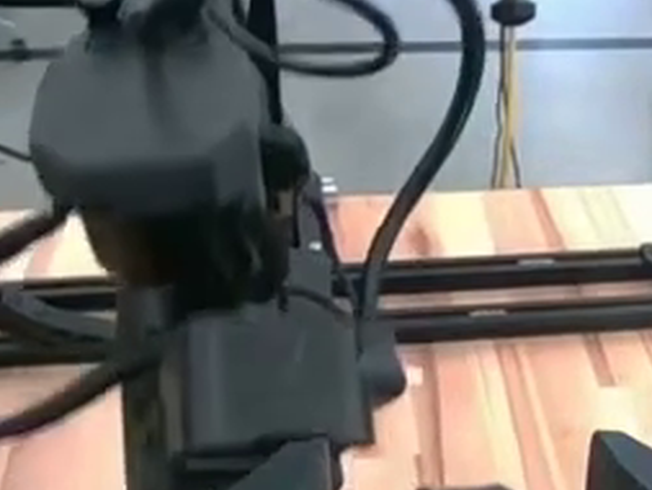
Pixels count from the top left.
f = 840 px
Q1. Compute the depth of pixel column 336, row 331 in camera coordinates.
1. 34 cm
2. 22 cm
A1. 2

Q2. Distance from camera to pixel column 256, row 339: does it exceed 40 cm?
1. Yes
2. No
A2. 2

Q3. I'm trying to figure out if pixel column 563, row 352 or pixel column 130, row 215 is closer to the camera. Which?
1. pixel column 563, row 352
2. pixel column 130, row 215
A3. 2

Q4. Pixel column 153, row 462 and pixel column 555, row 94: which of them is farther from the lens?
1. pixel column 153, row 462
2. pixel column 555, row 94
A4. 2

